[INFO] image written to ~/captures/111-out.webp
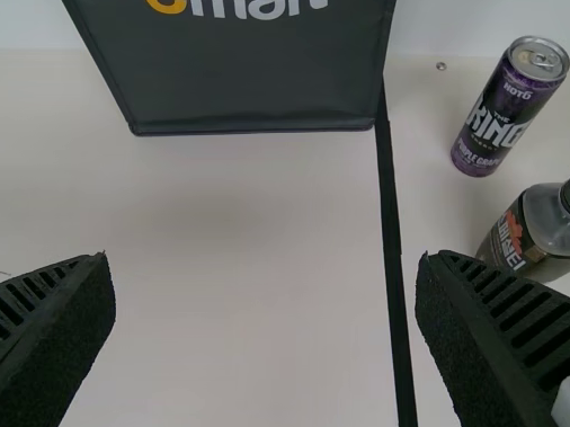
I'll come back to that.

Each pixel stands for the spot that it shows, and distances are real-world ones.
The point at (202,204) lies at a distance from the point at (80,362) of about 40.5 cm.
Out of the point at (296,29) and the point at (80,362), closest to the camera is the point at (80,362).
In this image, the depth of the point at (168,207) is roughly 49.3 cm.
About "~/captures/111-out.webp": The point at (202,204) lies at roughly 49.5 cm from the camera.
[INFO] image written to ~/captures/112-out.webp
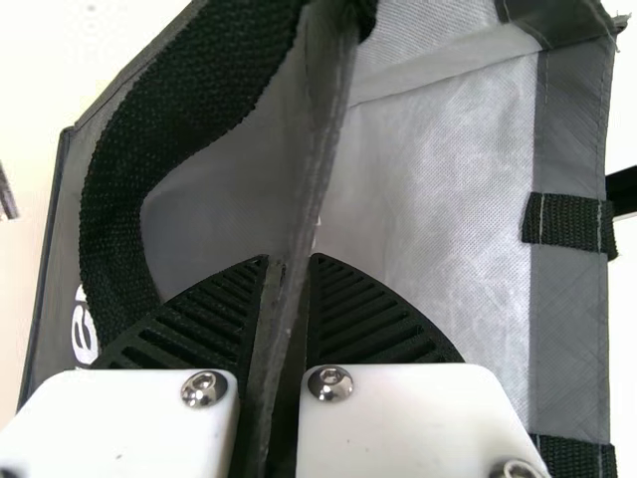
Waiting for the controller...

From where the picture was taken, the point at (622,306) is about 34.1 cm away.
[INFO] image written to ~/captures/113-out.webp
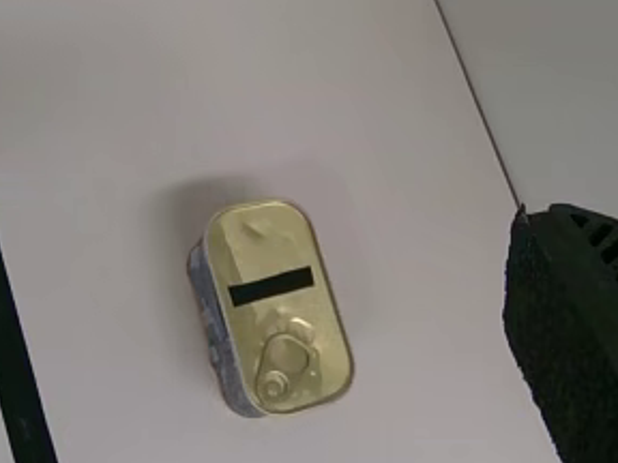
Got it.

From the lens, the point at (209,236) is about 39.7 cm away.
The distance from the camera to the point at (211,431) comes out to 42.0 cm.
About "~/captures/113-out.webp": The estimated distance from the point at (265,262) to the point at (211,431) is 8.9 cm.
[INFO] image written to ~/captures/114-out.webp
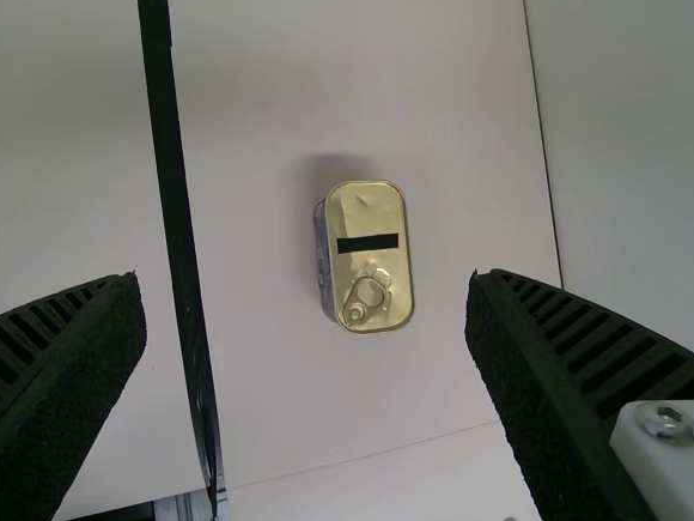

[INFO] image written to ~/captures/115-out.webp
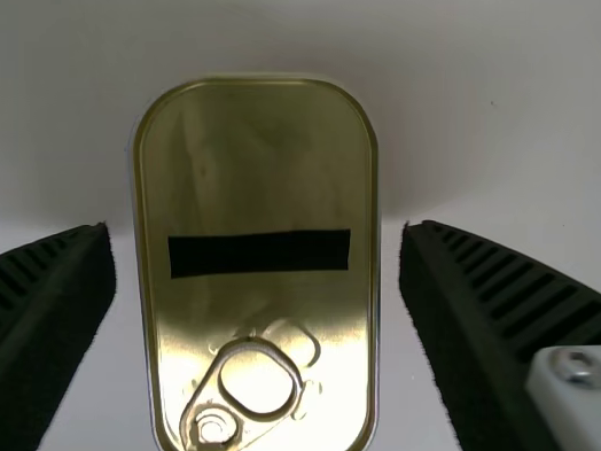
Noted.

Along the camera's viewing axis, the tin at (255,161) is 10.4 cm out.
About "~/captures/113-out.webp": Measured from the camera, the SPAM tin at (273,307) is 40.1 cm away.
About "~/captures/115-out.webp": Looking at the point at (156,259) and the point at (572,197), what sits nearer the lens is the point at (156,259).
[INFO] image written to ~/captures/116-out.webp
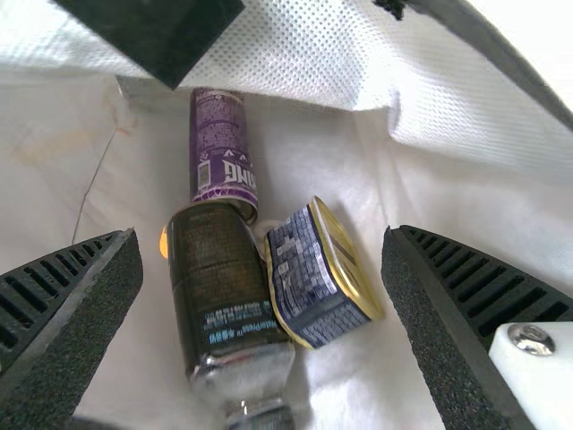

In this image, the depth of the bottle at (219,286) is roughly 21.4 cm.
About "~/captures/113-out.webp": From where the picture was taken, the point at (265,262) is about 40.4 cm away.
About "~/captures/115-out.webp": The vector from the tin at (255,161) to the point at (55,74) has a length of 8.2 cm.
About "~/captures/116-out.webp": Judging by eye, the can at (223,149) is 30.4 cm from the camera.
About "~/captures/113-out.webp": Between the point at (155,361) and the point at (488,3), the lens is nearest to the point at (155,361).
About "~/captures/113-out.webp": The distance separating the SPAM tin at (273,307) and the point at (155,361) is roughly 6.8 cm.
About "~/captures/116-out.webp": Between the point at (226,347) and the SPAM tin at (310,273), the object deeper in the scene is the SPAM tin at (310,273).
